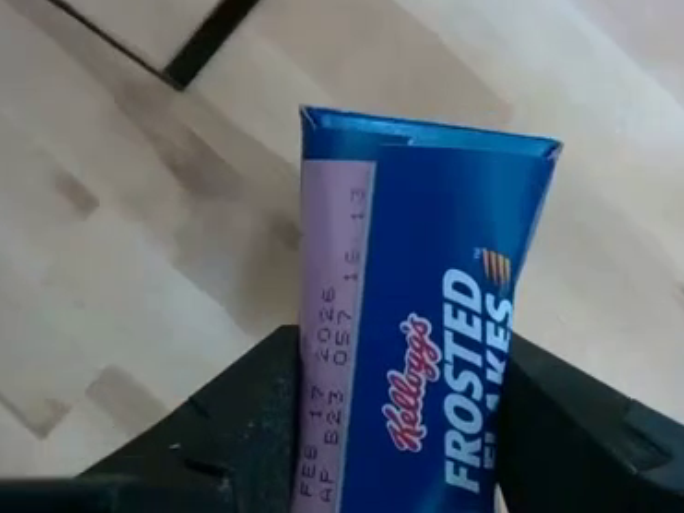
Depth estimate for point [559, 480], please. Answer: 7.4 cm.
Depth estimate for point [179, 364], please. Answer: 24.0 cm.
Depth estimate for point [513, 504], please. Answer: 8.9 cm.
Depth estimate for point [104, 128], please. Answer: 23.7 cm.
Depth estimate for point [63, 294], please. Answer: 24.1 cm.
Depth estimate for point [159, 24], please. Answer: 23.5 cm.
